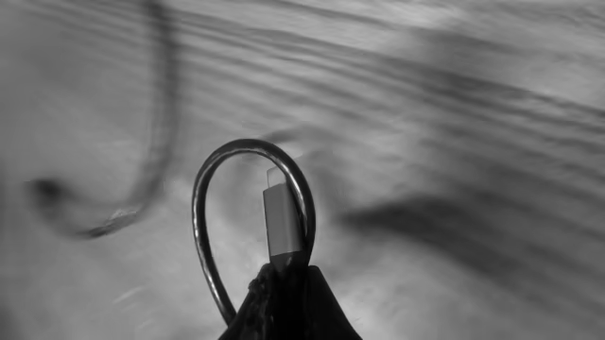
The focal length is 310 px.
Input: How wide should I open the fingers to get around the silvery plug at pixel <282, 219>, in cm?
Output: 1.0 cm
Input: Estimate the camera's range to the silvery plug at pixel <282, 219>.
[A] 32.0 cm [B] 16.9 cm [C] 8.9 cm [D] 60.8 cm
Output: [C]
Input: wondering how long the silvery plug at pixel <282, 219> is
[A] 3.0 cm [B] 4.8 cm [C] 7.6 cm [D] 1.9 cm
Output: [A]
